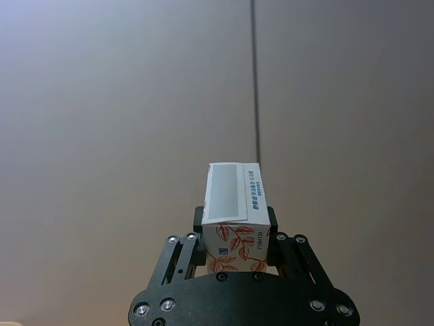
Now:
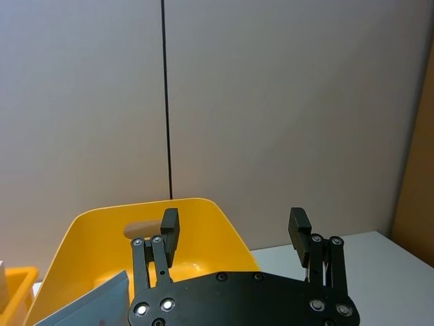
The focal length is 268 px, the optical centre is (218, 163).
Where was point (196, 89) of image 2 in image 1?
[287, 186]
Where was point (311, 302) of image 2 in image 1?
on the gripper
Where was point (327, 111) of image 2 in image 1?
[425, 201]
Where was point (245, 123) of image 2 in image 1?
[335, 215]
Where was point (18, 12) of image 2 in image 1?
[152, 138]
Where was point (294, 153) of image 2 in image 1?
[391, 245]
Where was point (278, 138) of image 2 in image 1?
[371, 229]
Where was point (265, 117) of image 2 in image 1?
[356, 209]
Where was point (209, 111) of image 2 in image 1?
[299, 205]
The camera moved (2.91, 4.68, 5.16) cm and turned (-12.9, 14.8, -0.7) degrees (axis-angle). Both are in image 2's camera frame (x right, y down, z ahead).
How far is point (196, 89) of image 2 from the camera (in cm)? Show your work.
Same point in image 1: (287, 186)
Lens distortion: small
Without the rotation = (287, 186) rotated by (12.9, -14.8, 0.7) degrees = (216, 126)
Shift in y = 126 − 89 = 37 px
Pixels from centre = 126 − 163 = -37 px
Depth = (focal length × move down − pixels from centre × move ahead) / shift = (268 × 4.68 − (-37) × 5.16) / 37 = (1254.24 − (-190.92)) / 37 = 1445.16 / 37 = 39.1 cm
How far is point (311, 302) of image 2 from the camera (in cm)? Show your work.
Same point in image 1: it moves with the camera, so can't triangulate
Depth by eye ≈ 11.0 cm
